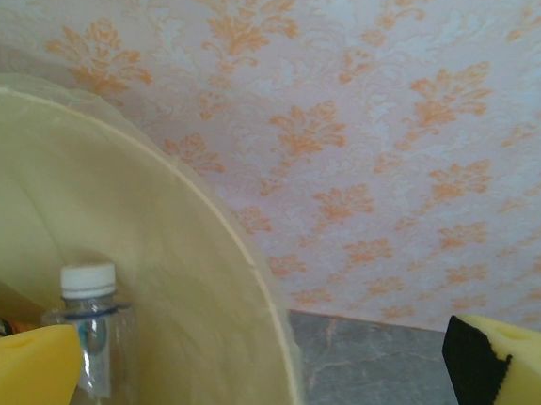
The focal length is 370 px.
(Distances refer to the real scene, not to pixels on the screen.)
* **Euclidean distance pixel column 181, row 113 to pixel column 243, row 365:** 16.5 centimetres.
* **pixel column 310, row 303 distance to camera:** 50.2 centimetres.
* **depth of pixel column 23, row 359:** 7.0 centimetres.
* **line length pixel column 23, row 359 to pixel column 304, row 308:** 46.8 centimetres.
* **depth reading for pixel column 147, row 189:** 18.2 centimetres.
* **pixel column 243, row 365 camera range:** 15.9 centimetres.
